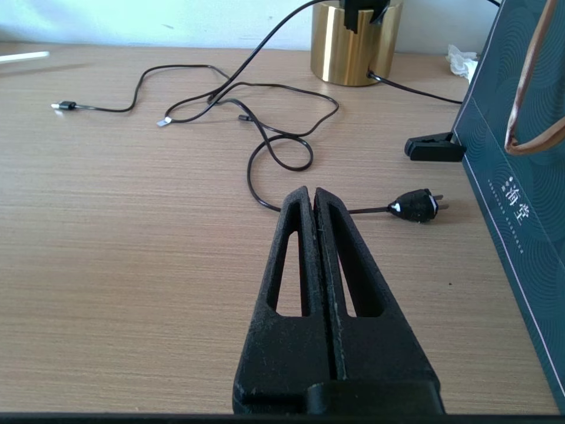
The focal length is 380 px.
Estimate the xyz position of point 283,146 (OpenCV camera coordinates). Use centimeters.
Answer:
(0.1, -7.8, 45.9)

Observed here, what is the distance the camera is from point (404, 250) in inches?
14.10

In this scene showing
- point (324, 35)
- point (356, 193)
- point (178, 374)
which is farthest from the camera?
point (324, 35)

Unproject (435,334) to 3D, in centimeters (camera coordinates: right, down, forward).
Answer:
(12.2, 9.7, 30.0)

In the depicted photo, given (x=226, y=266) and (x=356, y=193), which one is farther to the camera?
(x=356, y=193)

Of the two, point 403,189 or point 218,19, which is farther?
point 218,19

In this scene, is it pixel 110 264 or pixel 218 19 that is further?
pixel 218 19

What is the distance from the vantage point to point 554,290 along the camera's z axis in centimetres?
27.6

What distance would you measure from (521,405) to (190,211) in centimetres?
31.8

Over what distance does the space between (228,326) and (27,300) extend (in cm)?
17.3

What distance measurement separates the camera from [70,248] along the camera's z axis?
0.35 meters

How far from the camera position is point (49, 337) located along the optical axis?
292 mm

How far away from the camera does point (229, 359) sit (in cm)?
28.1

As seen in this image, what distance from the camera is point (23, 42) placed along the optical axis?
651 mm

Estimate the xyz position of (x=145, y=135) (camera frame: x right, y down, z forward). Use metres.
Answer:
(-0.171, -0.095, 0.474)

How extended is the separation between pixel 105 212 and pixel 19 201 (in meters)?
0.10

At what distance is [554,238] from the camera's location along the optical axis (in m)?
0.28

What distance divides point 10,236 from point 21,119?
0.699 ft

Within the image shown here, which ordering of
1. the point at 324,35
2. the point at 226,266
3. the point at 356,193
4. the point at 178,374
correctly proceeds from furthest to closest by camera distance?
the point at 324,35 > the point at 356,193 > the point at 226,266 > the point at 178,374

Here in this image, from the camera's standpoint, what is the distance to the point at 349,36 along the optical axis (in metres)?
0.50

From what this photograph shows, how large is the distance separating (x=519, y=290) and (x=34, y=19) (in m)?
0.79

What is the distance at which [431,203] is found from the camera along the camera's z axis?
1.219 feet

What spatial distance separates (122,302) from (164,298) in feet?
0.11
